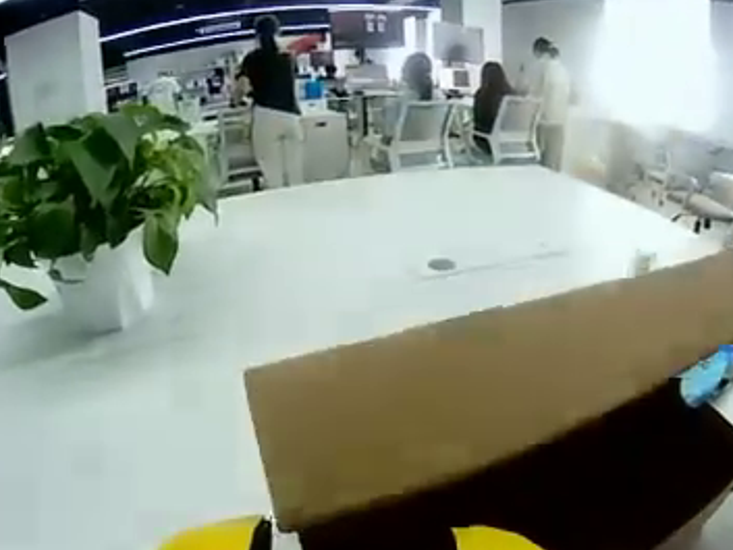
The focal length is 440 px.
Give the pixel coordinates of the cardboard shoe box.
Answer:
[545, 507]

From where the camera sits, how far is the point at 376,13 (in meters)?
2.93

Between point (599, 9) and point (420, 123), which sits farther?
point (599, 9)

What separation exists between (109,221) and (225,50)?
6488 mm

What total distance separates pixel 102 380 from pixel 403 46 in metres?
3.37

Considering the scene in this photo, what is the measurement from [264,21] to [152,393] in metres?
2.70

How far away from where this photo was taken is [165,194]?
51.5cm

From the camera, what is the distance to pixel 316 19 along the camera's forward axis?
570.1cm

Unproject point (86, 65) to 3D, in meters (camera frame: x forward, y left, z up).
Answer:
(4.050, 3.319, 2.643)

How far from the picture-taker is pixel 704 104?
3.28 meters

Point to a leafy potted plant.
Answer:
(88, 206)

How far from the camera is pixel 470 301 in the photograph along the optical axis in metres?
0.56

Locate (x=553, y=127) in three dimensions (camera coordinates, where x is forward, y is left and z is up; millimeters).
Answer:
(3404, -1606, 1306)

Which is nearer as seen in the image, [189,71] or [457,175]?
[457,175]

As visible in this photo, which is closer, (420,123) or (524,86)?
(420,123)

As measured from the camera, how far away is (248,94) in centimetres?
259.3

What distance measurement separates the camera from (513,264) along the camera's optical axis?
65.7 cm

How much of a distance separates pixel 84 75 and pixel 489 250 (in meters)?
5.38

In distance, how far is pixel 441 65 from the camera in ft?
11.46
